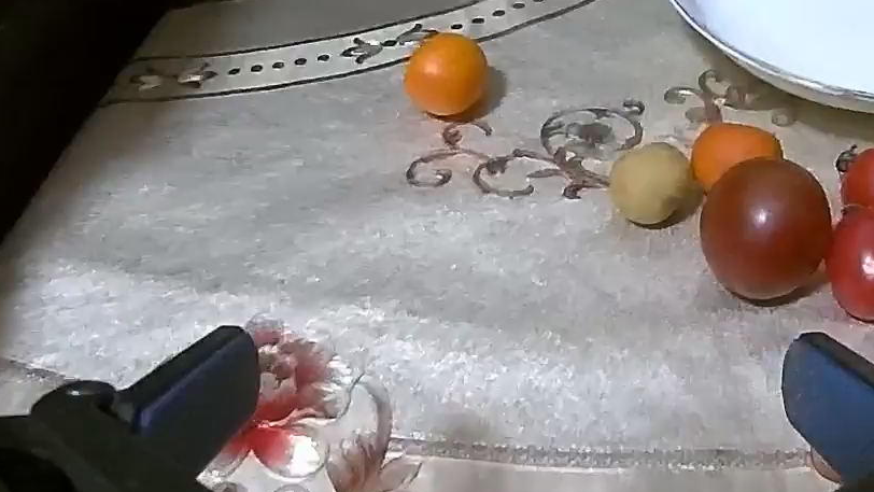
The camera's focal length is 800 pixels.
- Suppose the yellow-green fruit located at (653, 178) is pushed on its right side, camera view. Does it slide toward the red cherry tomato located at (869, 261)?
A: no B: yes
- A
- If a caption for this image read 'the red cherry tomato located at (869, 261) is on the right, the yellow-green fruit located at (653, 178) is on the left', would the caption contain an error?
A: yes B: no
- B
